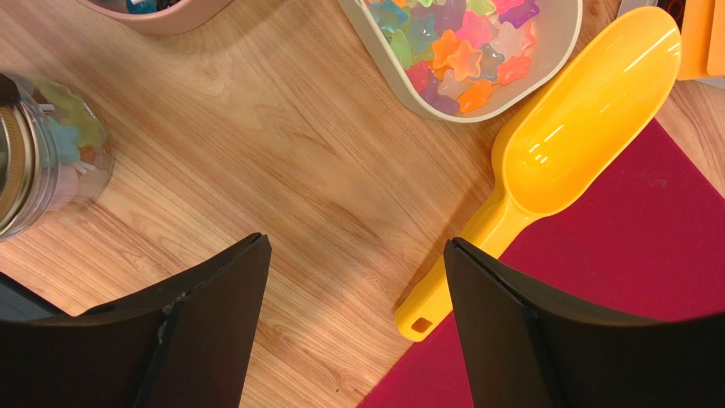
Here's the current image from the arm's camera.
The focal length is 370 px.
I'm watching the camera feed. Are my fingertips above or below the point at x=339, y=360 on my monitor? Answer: above
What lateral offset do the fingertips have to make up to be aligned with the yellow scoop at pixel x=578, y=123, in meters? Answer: right 0.125 meters
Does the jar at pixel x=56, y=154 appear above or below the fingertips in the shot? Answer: above
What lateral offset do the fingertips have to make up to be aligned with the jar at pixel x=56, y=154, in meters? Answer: left 0.132 meters
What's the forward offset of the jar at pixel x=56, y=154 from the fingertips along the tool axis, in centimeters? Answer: 3.5 centimeters
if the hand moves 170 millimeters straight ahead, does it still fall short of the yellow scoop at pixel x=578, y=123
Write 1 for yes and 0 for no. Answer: 0
